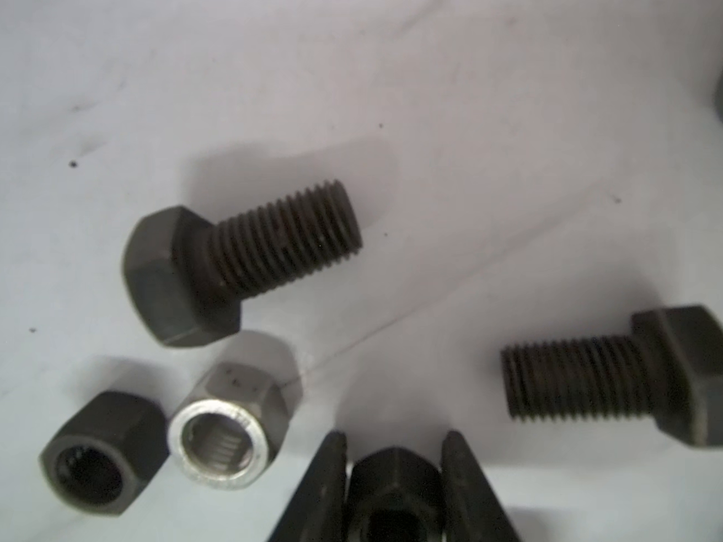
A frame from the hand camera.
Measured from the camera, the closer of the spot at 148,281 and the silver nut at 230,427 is the spot at 148,281.
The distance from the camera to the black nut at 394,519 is 91 mm.
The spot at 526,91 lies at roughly 68 mm from the camera.
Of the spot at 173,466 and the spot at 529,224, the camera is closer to the spot at 529,224.
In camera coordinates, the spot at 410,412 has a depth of 95 mm.
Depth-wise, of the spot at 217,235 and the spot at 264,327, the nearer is the spot at 217,235.
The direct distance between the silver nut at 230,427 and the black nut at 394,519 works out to 44 mm.
